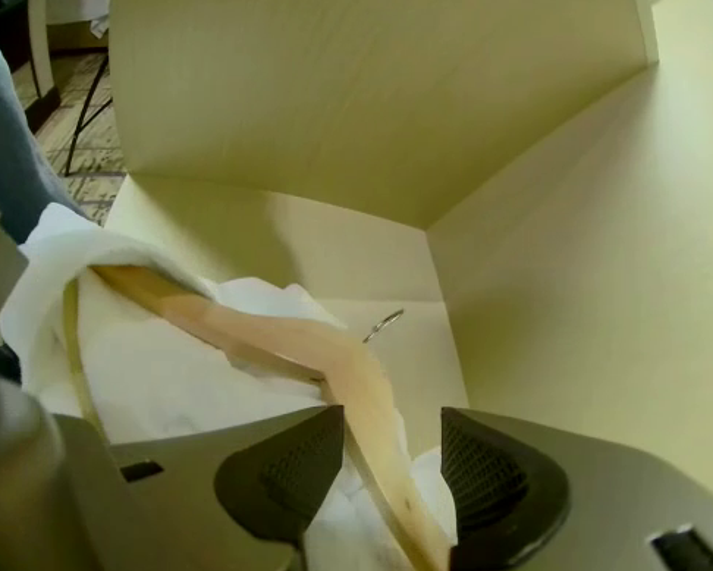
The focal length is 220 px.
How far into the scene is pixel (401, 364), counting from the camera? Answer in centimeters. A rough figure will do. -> Pixel (401, 364) sits about 35 centimeters away.
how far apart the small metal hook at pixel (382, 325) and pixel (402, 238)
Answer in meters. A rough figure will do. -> Somewhere around 0.20 meters.
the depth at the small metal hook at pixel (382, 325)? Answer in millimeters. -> It's about 352 millimeters away.
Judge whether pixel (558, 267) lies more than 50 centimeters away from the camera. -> No
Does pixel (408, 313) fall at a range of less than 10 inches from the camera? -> No
